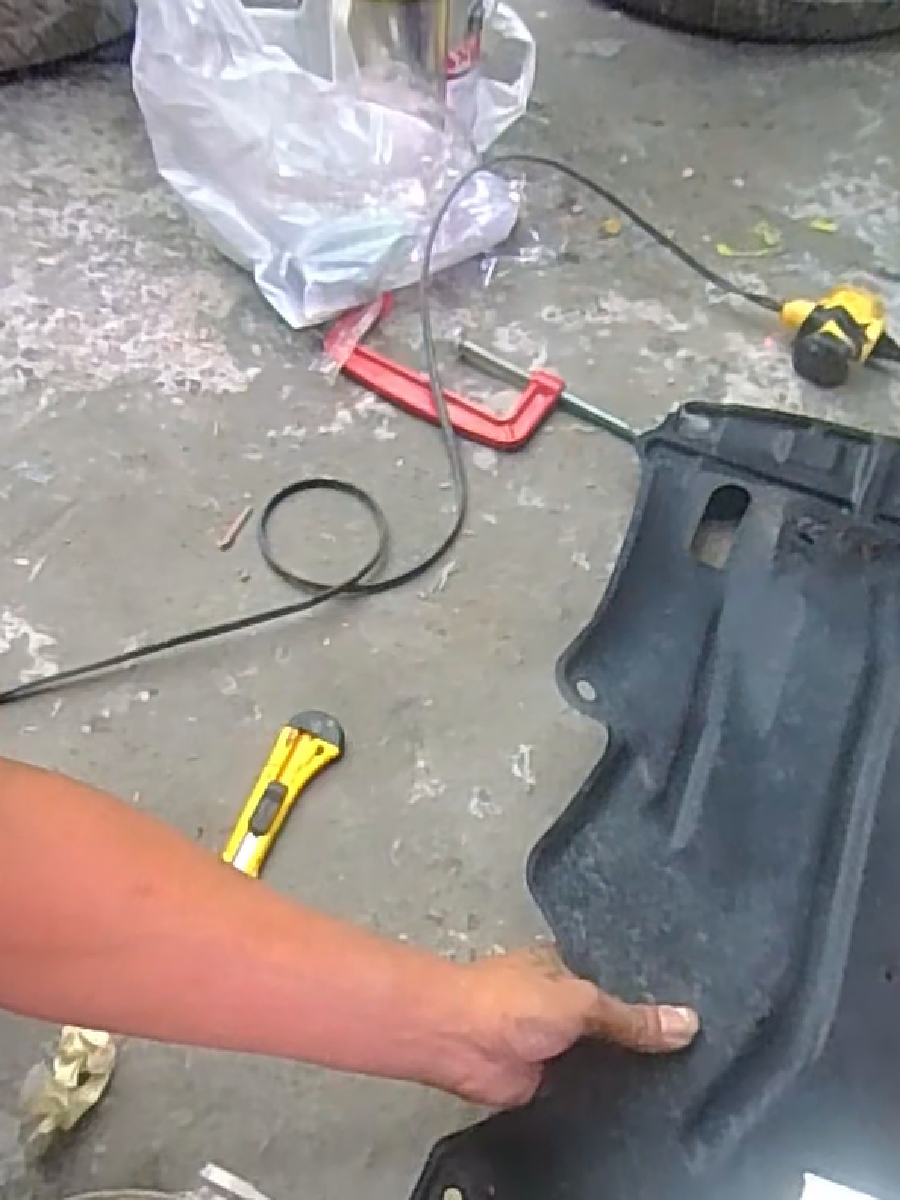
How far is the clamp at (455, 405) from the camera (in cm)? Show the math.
Opposite edges: (347, 314), (638, 448)
Actual span ≈ 27.5 cm
Apparent span = sqrt((638 - 347)^2 + (448 - 314)^2) = 320 px
Focal length ≈ 960 px
Depth = focal length * actual span / apparent span = 960 * 27.5 / 320 = 82.5 cm
